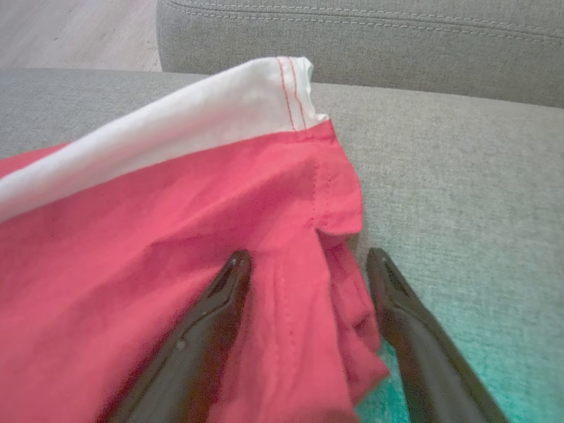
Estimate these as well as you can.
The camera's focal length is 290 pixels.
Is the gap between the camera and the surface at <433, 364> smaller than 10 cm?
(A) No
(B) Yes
(B)
